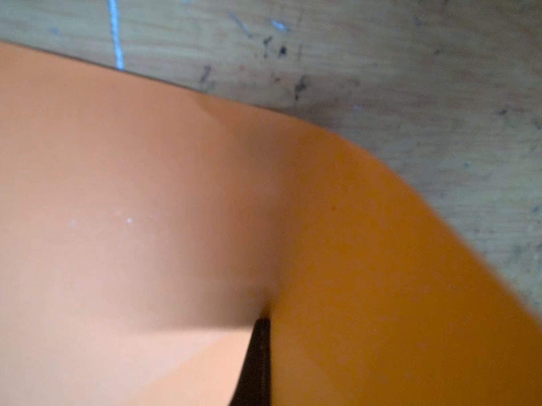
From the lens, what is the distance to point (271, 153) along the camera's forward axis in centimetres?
6.9

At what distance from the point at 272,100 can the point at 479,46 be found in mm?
64

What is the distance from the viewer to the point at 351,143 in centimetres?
7.4

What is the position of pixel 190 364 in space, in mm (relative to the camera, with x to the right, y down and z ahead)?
(-33, 62, 92)

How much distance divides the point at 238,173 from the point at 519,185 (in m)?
0.107

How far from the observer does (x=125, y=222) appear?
0.222ft

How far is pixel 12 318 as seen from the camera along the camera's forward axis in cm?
7.2

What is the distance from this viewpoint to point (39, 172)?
5.9cm

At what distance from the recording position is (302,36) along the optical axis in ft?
0.201

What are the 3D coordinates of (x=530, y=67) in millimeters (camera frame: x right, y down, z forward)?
(82, -40, 75)

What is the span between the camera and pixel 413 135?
0.077 metres

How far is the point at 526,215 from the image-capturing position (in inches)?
3.83

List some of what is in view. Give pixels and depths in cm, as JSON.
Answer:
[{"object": "paper", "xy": [110, 210], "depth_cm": 6.5}]

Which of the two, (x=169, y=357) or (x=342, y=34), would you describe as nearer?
(x=342, y=34)

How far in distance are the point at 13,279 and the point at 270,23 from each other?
0.340ft

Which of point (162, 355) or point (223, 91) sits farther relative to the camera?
point (162, 355)

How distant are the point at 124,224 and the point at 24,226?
2.7 centimetres

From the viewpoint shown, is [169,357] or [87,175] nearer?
[87,175]
